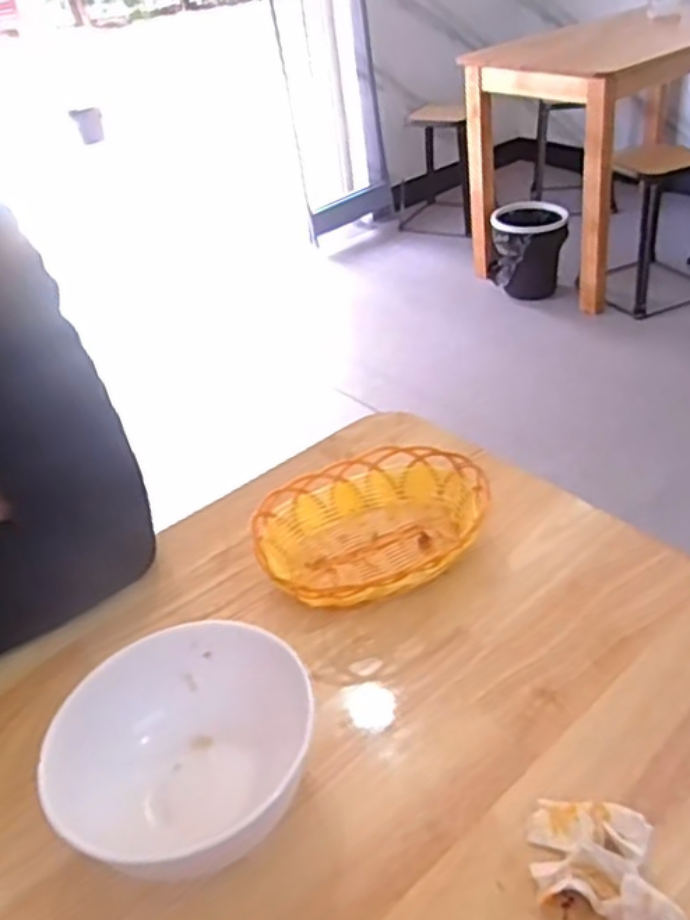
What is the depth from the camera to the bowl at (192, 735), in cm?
47.1
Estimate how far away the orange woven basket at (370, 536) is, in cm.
63.6
